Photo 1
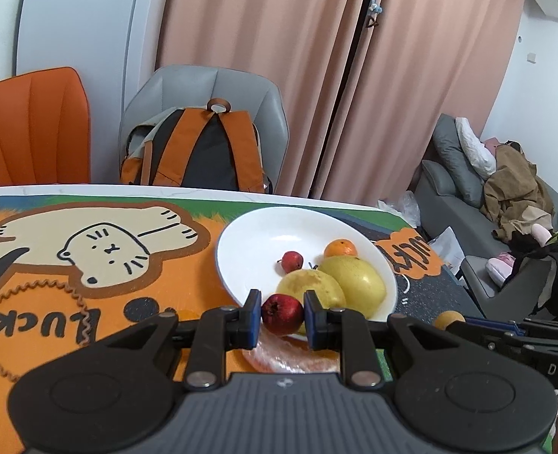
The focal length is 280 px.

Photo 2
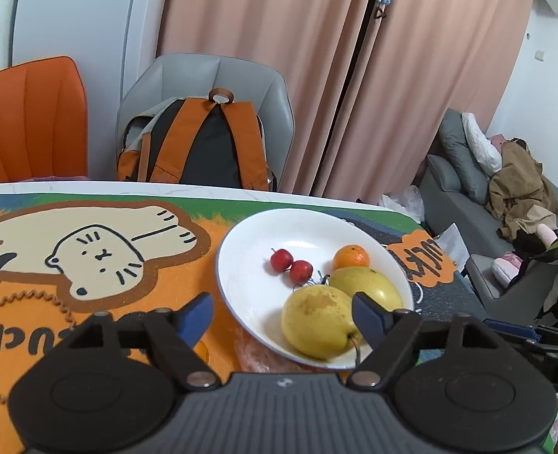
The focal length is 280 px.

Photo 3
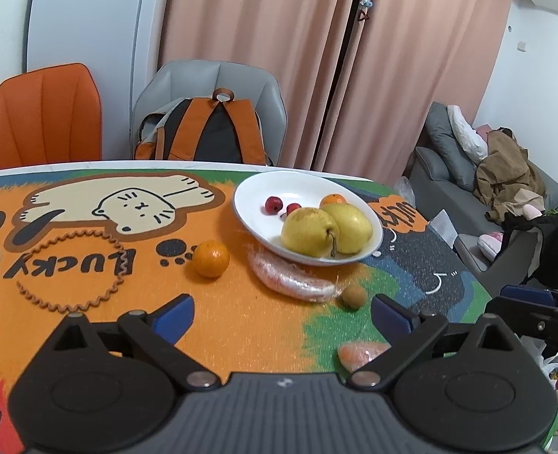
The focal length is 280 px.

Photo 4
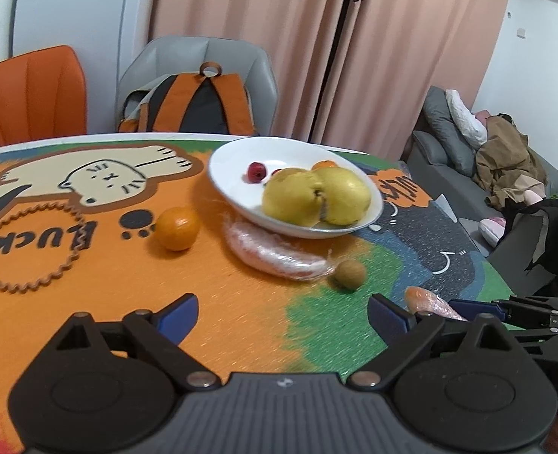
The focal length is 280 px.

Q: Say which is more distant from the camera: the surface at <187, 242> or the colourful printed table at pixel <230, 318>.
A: The surface at <187, 242>
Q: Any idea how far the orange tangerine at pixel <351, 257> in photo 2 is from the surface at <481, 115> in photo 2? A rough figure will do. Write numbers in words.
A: Two hundred thirty-eight centimetres
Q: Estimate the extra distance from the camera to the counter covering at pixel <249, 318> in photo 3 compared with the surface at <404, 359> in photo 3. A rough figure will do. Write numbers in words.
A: Twenty centimetres
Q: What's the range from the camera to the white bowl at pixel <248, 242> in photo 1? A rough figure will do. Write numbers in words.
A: Thirty-three centimetres
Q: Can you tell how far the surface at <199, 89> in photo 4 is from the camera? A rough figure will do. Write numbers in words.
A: Sixty-seven centimetres
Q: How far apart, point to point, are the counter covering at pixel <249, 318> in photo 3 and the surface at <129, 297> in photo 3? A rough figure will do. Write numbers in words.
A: Twelve centimetres
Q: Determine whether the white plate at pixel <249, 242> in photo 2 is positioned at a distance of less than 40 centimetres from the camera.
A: Yes
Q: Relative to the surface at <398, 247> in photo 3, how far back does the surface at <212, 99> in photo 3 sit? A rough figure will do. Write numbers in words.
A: Thirty-three centimetres
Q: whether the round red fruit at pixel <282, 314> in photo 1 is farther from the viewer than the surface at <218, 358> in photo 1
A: Yes
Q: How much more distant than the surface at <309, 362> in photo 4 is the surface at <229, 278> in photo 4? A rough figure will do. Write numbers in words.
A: Five centimetres
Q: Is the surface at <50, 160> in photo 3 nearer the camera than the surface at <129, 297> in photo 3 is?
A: No
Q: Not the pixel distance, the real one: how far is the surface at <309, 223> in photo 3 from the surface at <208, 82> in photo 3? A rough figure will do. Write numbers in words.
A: Seventy-three centimetres
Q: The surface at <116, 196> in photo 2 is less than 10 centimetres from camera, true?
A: No
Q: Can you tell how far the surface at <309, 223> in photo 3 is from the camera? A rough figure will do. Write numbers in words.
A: Twenty-nine centimetres
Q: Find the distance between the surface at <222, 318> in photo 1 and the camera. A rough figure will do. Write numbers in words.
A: Ten centimetres
